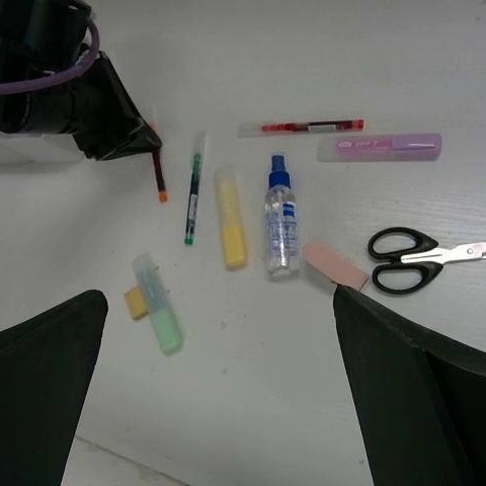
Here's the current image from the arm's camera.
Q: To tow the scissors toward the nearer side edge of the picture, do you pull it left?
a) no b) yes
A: a
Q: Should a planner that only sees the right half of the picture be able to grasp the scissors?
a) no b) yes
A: b
